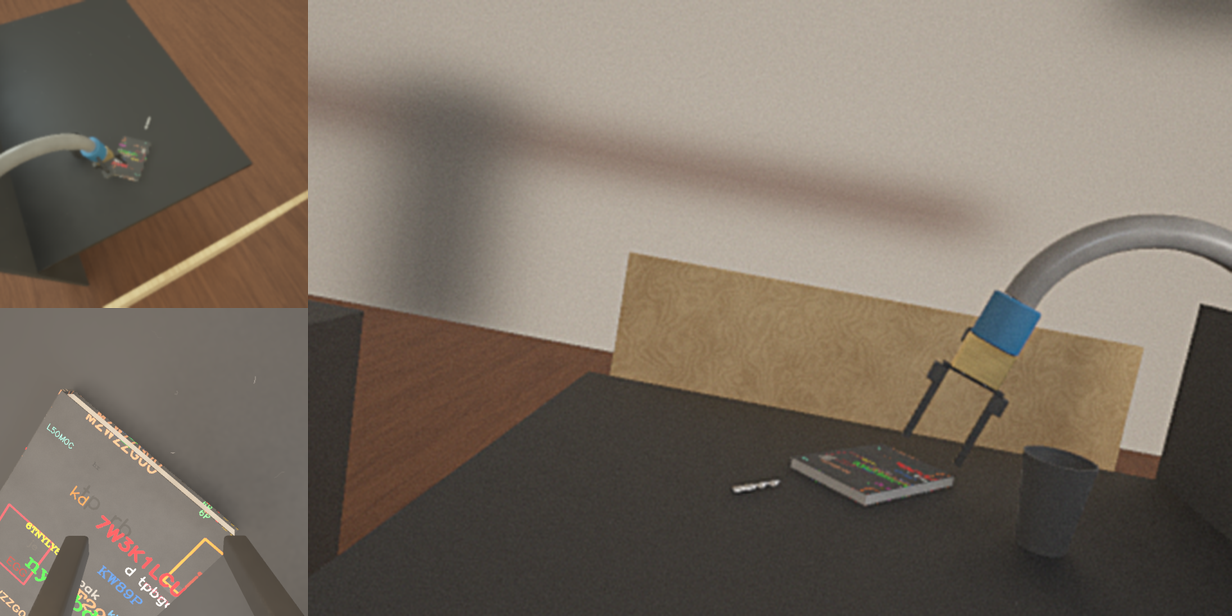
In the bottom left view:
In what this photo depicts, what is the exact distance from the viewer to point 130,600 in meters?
0.214

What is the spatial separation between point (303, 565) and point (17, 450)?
206 millimetres

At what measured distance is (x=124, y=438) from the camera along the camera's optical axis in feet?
0.663

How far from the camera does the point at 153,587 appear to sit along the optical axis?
0.207 m

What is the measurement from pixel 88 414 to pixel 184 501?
0.256 ft

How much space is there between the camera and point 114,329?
0.190 meters

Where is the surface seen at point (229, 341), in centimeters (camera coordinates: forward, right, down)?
(17.6, 4.1, -6.6)

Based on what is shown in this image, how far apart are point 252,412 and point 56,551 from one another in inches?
6.29

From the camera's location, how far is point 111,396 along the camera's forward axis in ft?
0.659

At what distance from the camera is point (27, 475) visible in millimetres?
213

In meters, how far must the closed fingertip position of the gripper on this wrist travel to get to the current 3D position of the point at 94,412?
0.093

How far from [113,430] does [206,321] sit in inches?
3.28

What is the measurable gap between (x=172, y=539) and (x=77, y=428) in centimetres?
9.0

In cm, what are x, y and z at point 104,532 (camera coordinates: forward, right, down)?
(20.7, -3.3, 4.6)

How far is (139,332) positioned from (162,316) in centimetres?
1.6

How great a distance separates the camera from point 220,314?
174 millimetres

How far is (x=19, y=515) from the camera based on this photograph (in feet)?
0.730

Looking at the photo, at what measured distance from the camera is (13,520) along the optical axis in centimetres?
22.5

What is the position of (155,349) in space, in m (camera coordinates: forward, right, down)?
(0.187, 0.001, -0.067)
